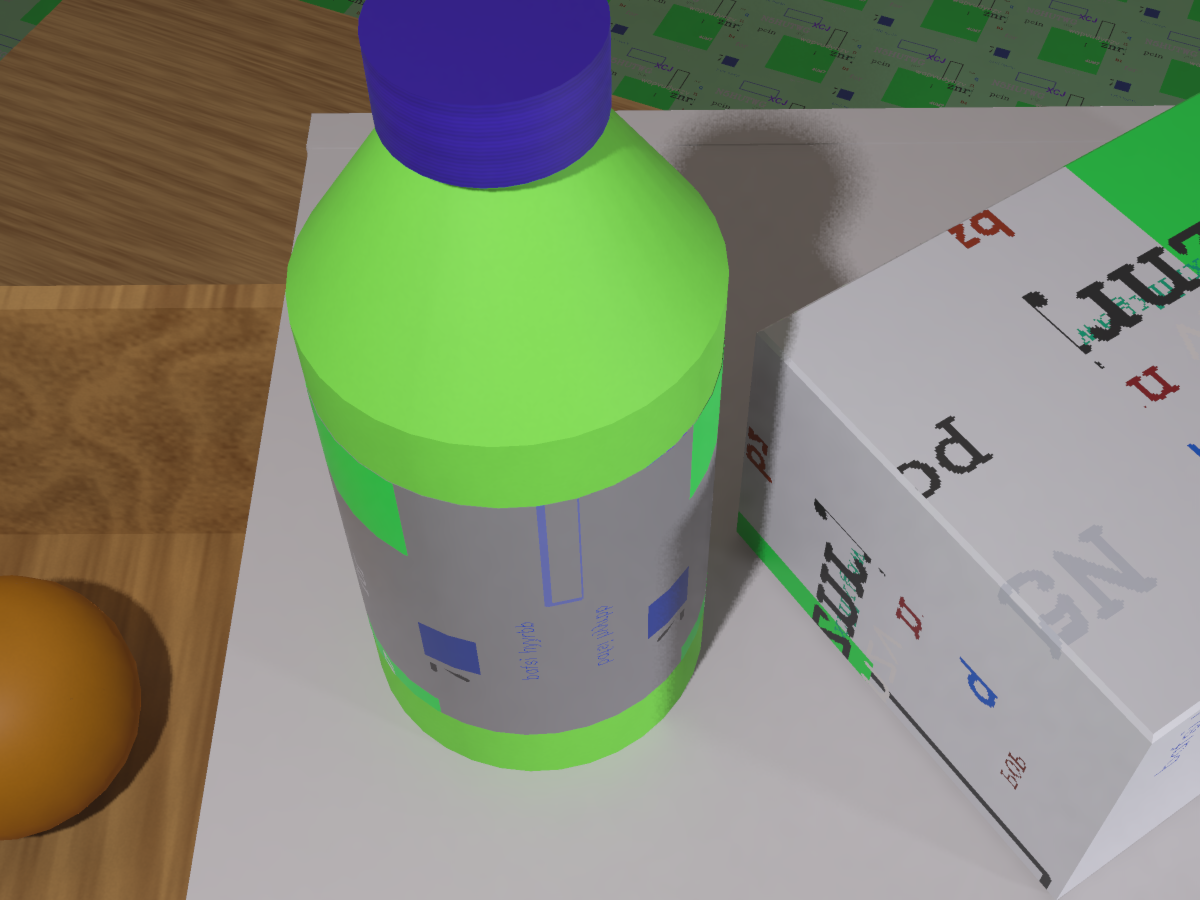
<question>Which is nearest the camera out of pixel (731, 366) and the bottle @ (516, 381)? Format: JSON</question>
<answer>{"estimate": "bottle @ (516, 381)"}</answer>
<question>Depth-wise, pixel (245, 829) or pixel (80, 41): which comes first? Format: JSON</question>
<answer>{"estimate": "pixel (245, 829)"}</answer>
<question>Pixel (218, 663) — depth? (in centimeters) Format: JSON</question>
<answer>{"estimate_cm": 46.0}</answer>
<question>How much further from the camera does pixel (601, 724) appear to be than pixel (398, 163)? (in centimeters) Format: JSON</question>
<answer>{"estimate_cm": 7.8}</answer>
